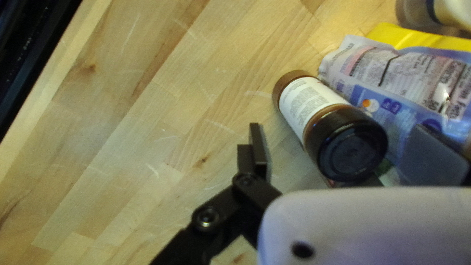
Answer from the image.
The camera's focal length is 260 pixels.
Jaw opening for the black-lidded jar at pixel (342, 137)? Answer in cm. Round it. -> 4 cm
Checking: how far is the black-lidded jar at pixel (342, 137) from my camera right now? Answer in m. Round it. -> 0.15 m
